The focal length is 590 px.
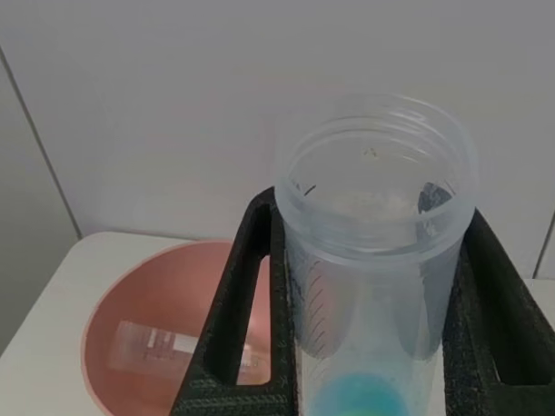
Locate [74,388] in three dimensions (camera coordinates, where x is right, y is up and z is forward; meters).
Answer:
(-0.147, -0.131, 0.430)

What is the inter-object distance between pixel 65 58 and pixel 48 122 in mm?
66

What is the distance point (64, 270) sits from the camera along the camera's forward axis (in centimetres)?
51.2

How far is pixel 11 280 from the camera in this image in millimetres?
633

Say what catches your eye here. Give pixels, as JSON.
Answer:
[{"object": "blue tube", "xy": [371, 300]}]

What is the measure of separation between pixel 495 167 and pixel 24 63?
1.110ft

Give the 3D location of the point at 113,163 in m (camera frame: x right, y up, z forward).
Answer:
(-0.130, 0.036, 0.478)

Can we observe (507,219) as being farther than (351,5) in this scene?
Yes

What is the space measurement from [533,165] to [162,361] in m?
0.291

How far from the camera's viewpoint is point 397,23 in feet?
1.128

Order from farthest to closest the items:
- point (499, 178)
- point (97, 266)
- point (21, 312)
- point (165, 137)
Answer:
point (21, 312), point (97, 266), point (165, 137), point (499, 178)

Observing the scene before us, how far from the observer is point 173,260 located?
41.6 centimetres

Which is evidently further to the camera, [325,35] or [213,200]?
[213,200]

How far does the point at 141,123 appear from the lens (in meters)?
0.442

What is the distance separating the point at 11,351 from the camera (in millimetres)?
456

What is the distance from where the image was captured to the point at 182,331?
16.91 inches

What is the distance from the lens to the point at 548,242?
43.7cm

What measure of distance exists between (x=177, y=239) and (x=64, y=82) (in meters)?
0.165
